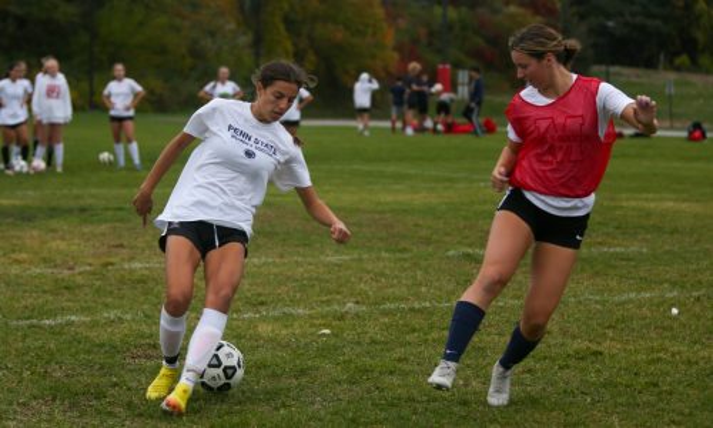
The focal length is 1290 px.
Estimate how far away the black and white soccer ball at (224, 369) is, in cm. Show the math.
Edges: (232, 343), (208, 390)
Actual size ~ 28.6 cm
Size in pixels = sqrt((232 - 208)**2 + (390 - 343)**2) = 53 px
Depth = focal length * actual size / size in pixels = 1290 * 28.6 / 53 = 696.1 cm
